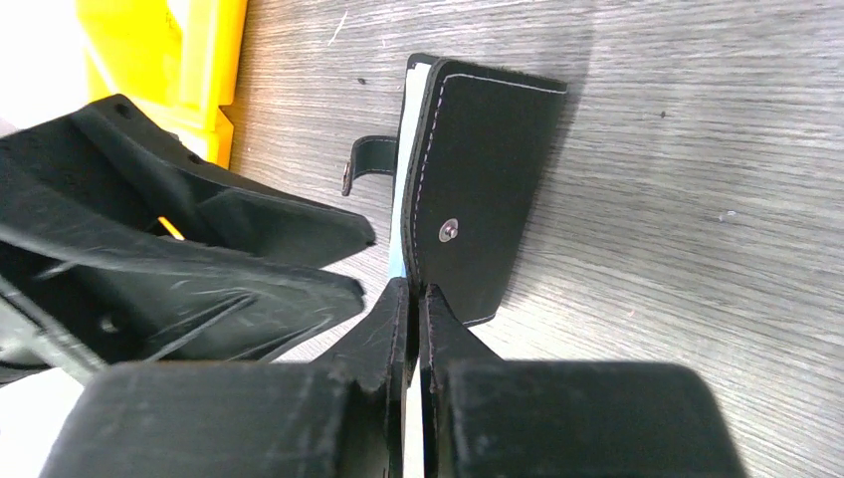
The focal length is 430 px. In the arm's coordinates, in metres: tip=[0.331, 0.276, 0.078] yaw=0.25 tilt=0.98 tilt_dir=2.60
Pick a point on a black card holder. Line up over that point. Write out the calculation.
Black card holder: at (491, 109)
Spot straight below the gripper: (472, 270)
Offset right in the image ≈ 0.016 m
Offset up in the image ≈ 0.060 m
Image right, in the arm's axes = (cos(yaw), sin(yaw)) = (cos(0.25), sin(0.25)) = (0.969, 0.247)
Image up, in the arm's axes = (-sin(yaw), cos(yaw)) = (-0.247, 0.969)
Move = offset right × image right + offset up × image up = 0.016 × (0.969, 0.247) + 0.060 × (-0.247, 0.969) = (0.001, 0.062) m
Target = tip + move = (0.331, 0.276) + (0.001, 0.062) = (0.332, 0.338) m
Length of the move = √(0.001² + 0.062²) = 0.062 m
Lined up before the move (within 0.02 m)? 0.062 ≥ 0.02, so no
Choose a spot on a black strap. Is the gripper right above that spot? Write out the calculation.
Black strap: at (373, 148)
Spot straight below the gripper: (472, 270)
Offset right in the image ≈ -0.082 m
Offset up in the image ≈ 0.044 m
Image right, in the arm's axes = (cos(yaw), sin(yaw)) = (cos(0.25), sin(0.25)) = (0.969, 0.247)
Image up, in the arm's axes = (-sin(yaw), cos(yaw)) = (-0.247, 0.969)
Move = offset right × image right + offset up × image up = -0.082 × (0.969, 0.247) + 0.044 × (-0.247, 0.969) = (-0.090, 0.022) m
Target = tip + move = (0.331, 0.276) + (-0.090, 0.022) = (0.241, 0.298) m
Length of the move = √((-0.090)² + 0.022²) = 0.093 m
Lined up (within 0.02 m)? 0.093 ≥ 0.02, so no
